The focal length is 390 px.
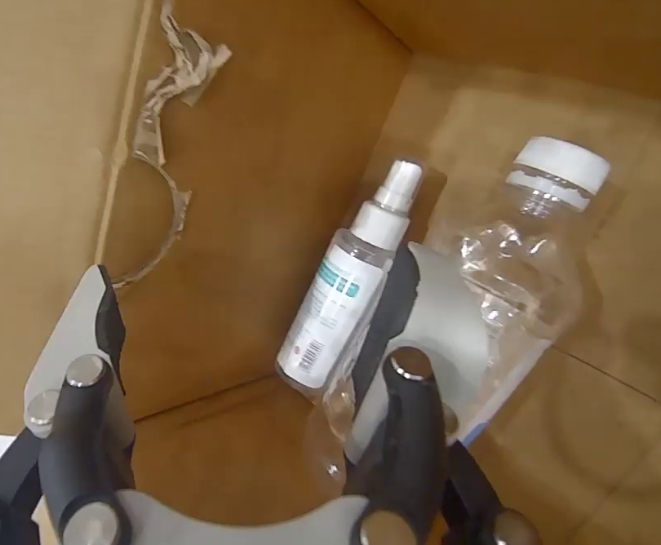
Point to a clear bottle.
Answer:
(525, 263)

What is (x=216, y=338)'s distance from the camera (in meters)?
0.208

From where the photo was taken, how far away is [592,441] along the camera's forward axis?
0.185 meters

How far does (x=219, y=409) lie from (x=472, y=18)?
22.5cm

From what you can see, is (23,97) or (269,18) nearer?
(23,97)

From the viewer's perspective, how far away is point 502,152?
201 millimetres

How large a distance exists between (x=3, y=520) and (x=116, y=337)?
46mm

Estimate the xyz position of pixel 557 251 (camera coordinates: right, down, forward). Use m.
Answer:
(0.083, -0.007, 0.160)

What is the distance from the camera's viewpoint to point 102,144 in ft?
0.396

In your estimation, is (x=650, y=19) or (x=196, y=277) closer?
(x=650, y=19)

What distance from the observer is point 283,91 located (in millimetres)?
165

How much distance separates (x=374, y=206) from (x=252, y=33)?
97mm

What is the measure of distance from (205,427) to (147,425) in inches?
1.23

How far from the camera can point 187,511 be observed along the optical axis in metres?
0.159

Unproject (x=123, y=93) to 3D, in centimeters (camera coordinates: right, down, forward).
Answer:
(-6.8, -5.9, 11.7)

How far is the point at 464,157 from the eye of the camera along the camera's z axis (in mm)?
211

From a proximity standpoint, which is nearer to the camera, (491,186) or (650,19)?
(650,19)

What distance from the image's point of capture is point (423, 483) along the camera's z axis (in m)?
0.070
